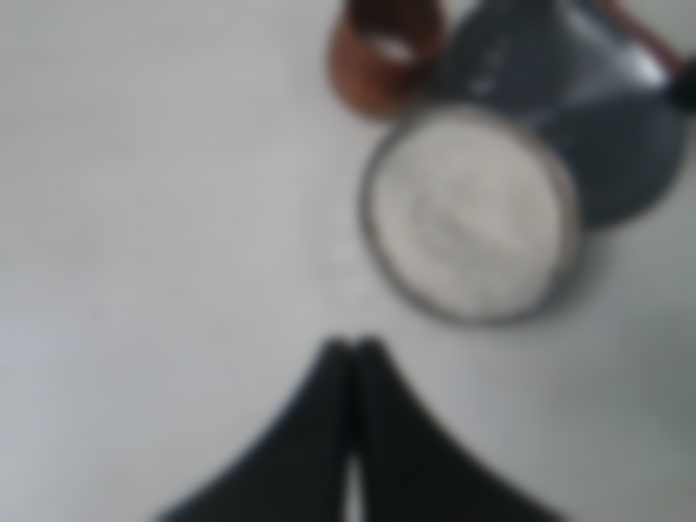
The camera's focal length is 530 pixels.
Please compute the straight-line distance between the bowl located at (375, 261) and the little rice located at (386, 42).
The distance is about 17.5 centimeters.
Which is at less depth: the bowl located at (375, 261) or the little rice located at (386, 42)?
The bowl is closer to the camera.
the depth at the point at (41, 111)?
It's about 35.3 centimeters away.
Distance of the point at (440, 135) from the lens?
Around 34.1 centimeters.
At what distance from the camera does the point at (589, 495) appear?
The depth is 34.6 centimeters.
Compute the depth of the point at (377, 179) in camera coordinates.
That's 31.8 centimeters.
